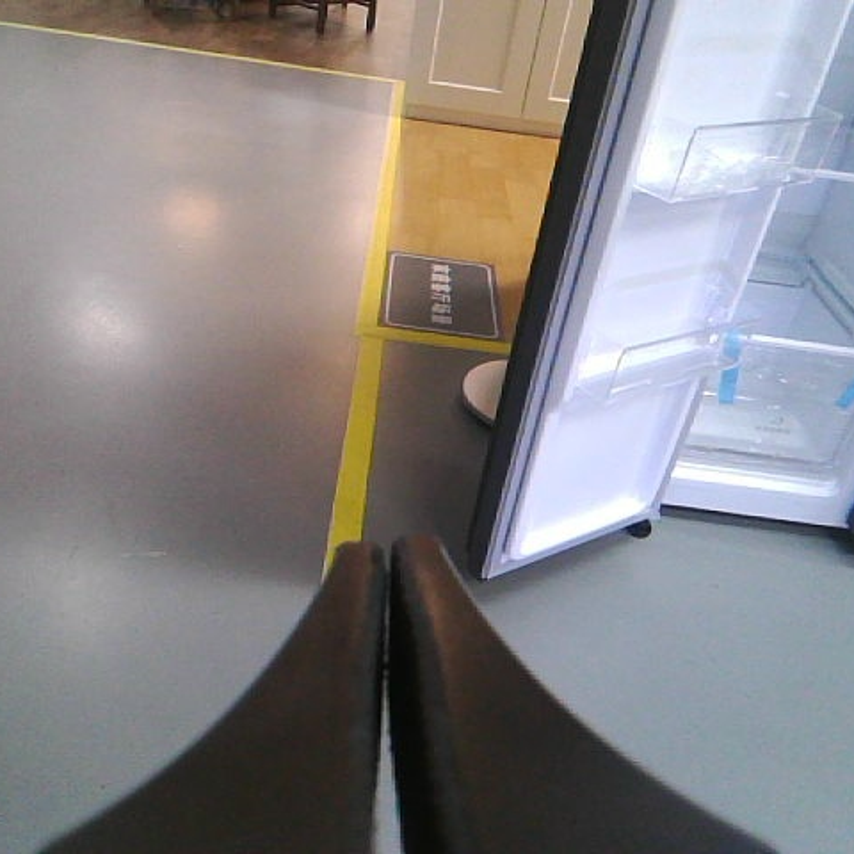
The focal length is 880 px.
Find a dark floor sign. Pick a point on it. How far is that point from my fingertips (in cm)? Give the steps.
Where the fingertips would meet: at (387, 608), depth ~ 12.0 cm
Dark floor sign: at (435, 294), depth ~ 226.1 cm
Forward = object depth - fingertip depth = 226.1 - 12.0 = 214.1 cm
Right of the fingertips ~ 12.7 cm
Down from the fingertips ~ -27.4 cm
Distance = sqrt(forward**2 + right**2 + down**2) = sqrt(214.1**2 + 12.7**2 + (-27.4)**2) = 216.2 cm
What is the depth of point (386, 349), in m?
1.987
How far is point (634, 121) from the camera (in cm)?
95.4
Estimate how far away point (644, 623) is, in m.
1.364
